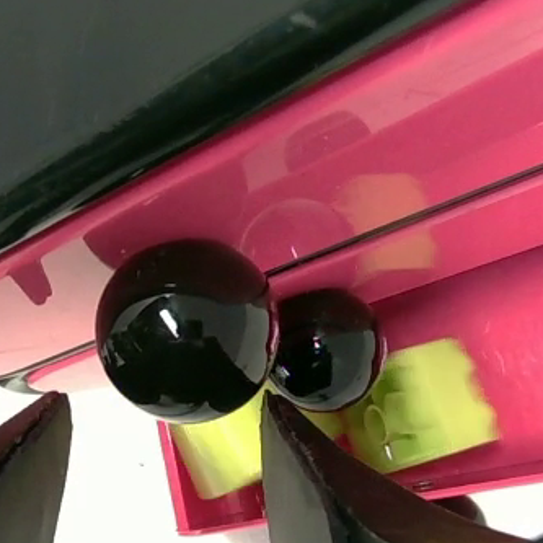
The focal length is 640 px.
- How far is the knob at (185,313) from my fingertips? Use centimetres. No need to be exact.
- 6 centimeters
